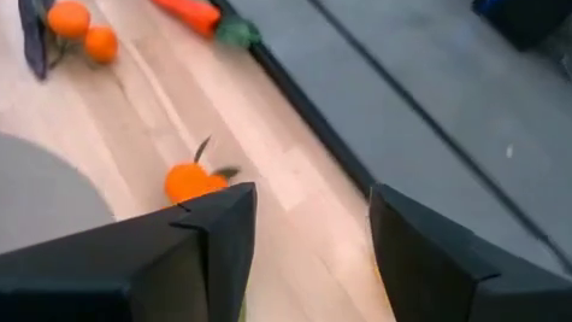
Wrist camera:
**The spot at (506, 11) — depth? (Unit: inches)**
87.5 in or so.

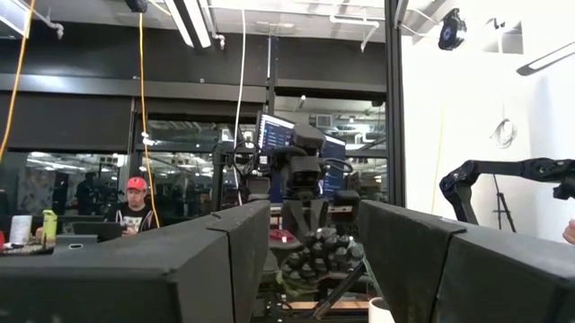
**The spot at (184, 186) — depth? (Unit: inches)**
129.0 in or so.

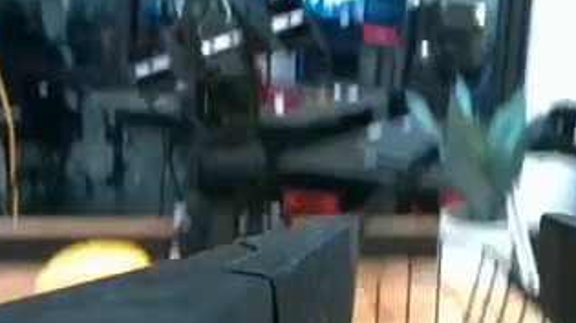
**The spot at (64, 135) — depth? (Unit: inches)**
116.6 in or so.

